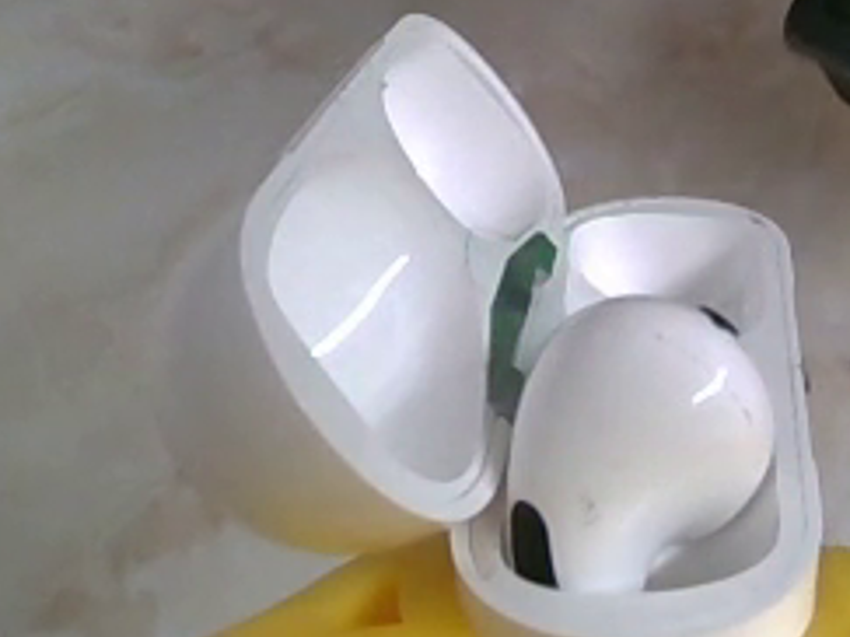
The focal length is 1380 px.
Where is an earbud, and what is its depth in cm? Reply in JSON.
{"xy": [645, 418], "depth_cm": 7.6}
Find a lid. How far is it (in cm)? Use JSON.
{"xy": [383, 232], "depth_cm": 8.8}
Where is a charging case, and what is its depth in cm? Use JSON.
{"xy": [344, 337], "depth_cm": 7.8}
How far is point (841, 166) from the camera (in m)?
0.348
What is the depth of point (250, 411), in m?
0.070
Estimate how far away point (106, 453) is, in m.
0.272
